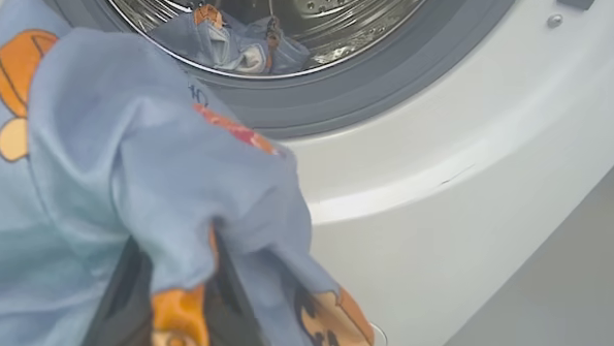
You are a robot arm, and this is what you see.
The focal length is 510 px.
Where along the depth axis is the spot at (578, 53), counting from the camera?
36 cm

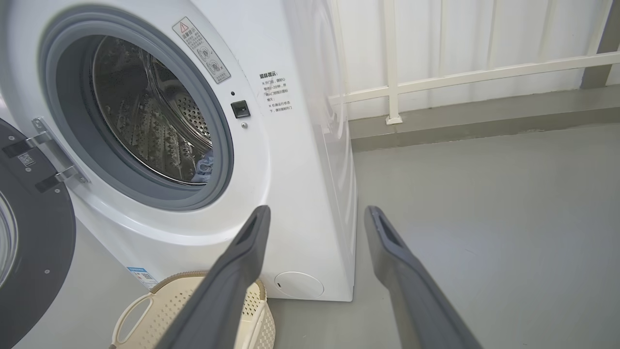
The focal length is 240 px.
Where along the depth axis is the white railing near (460, 77), counting from the camera?
97 cm

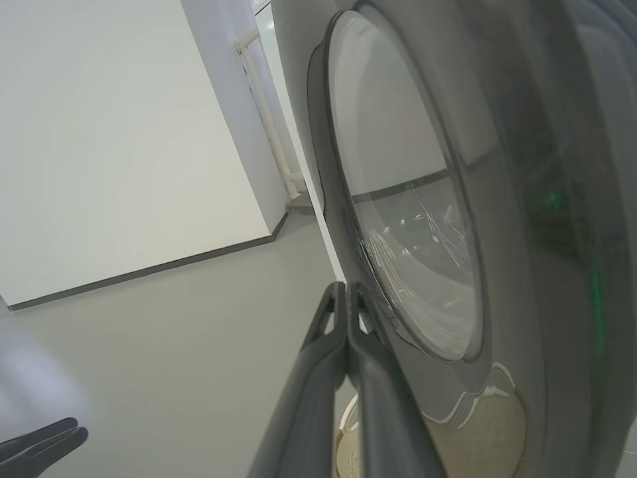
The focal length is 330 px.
Where along the depth axis is the white wall near (77, 165), counting from the camera?
151 cm

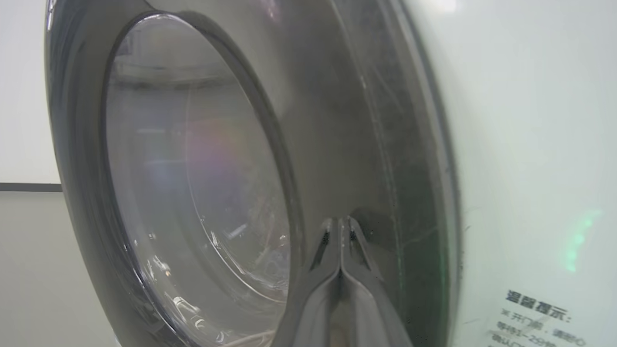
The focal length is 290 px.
Where along the depth axis is the spot at (55, 295), counting from the camera?
76 cm

